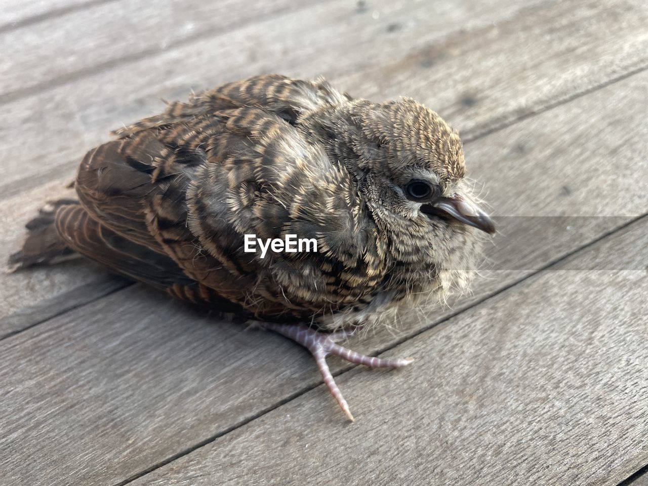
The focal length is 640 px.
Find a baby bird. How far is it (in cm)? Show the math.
Location: (272, 194)
Edges: (42, 210), (492, 224)
Apparent size = √((492 - 42)² + (224 - 210)²) = 450 px
Real size ≈ 9.3 cm
Distance from the camera = focal length × real size / apparent size = 640 × 9.3 / 450 = 13.2 cm
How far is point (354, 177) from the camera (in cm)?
13.3
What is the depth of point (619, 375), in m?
0.13
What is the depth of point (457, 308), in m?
0.15
